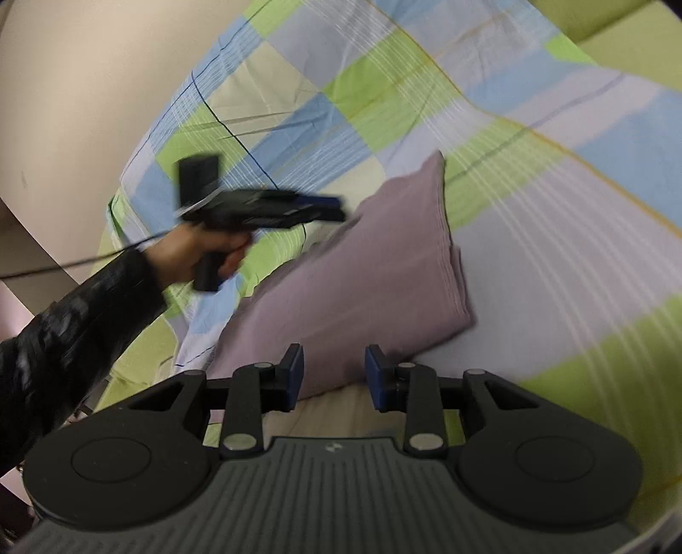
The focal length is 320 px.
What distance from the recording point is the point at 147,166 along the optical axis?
578 millimetres

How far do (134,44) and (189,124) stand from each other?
1.785 feet

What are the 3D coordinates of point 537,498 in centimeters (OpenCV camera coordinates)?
(3.4, 3.7, 3.7)

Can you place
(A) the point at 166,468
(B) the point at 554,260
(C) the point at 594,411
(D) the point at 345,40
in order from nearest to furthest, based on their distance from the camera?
(A) the point at 166,468, (C) the point at 594,411, (B) the point at 554,260, (D) the point at 345,40

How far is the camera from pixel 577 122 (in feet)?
0.570

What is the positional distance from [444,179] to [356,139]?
8.83 inches

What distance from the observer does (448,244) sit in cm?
20.7

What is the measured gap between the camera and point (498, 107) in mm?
303

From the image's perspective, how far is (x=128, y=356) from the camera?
0.963m

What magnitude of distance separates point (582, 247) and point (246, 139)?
0.526 metres

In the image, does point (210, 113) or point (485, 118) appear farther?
point (210, 113)

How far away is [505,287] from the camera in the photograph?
152 mm

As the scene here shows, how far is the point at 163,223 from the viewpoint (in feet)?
2.063

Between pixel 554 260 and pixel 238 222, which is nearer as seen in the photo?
pixel 554 260

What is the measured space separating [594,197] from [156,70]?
1.025 meters

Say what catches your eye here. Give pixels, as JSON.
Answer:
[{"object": "dark sleeve", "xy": [72, 333]}]

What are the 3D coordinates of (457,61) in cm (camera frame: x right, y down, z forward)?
(17.1, -31.8, 35.3)

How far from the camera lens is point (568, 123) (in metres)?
0.182
